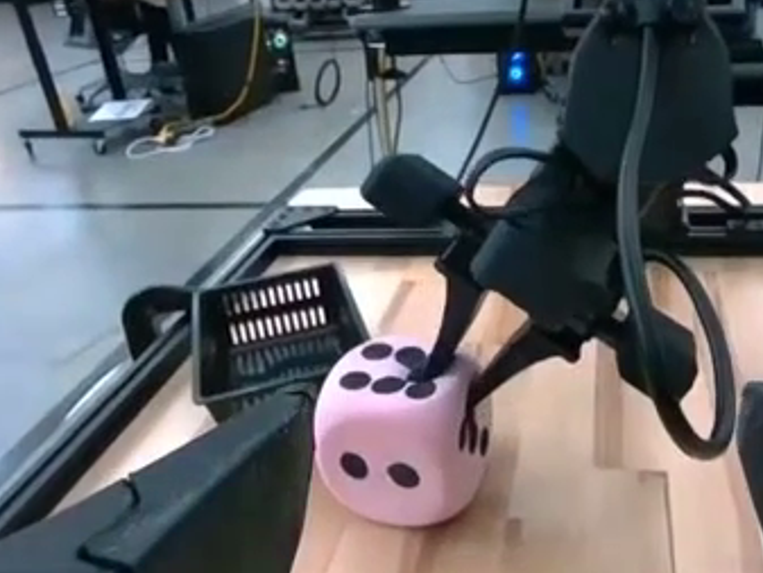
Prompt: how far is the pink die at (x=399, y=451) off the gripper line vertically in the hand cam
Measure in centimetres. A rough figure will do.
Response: Down: 15 cm

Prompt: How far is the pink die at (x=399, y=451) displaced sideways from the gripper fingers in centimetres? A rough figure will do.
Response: Left: 4 cm

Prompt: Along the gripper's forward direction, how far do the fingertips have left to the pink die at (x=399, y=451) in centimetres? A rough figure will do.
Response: 23 cm

